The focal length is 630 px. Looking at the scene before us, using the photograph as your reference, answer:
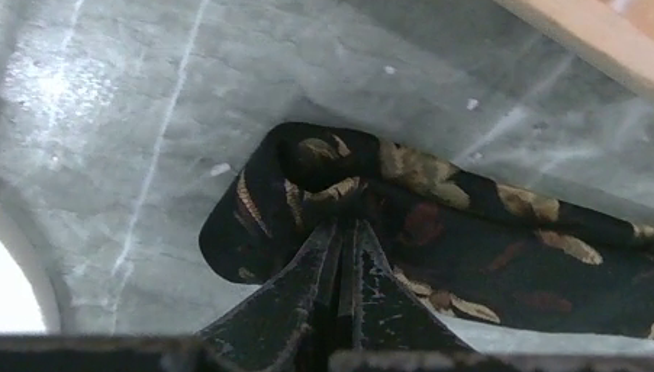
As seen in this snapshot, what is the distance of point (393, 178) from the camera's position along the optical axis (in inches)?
5.91

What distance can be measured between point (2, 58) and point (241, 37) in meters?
0.048

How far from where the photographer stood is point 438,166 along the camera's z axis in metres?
0.153

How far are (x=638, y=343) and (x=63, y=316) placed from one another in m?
0.171

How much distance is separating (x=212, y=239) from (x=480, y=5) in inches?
3.27

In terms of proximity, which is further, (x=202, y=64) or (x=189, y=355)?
(x=202, y=64)

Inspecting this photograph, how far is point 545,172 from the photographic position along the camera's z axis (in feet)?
0.532

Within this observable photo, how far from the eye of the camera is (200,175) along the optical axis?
0.486 feet

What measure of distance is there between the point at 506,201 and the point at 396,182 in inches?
1.20

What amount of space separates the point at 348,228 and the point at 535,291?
0.206 feet

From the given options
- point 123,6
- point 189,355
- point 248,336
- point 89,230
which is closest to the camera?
point 189,355

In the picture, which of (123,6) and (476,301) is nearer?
(123,6)

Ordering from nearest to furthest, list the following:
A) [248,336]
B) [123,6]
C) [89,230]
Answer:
1. [248,336]
2. [123,6]
3. [89,230]

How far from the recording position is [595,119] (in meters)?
0.157

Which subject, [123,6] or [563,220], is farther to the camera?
[563,220]

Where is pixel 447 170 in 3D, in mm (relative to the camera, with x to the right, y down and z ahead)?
(30, -4, 153)

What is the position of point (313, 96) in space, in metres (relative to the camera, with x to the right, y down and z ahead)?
(-0.003, -0.021, 0.143)

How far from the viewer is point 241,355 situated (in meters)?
0.073

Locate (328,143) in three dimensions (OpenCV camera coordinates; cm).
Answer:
(0.1, -1.0, 14.4)

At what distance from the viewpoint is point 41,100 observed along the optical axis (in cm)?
13.5

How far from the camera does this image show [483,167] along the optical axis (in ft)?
0.521

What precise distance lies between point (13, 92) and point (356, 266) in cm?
8.1

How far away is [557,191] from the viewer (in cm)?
16.6
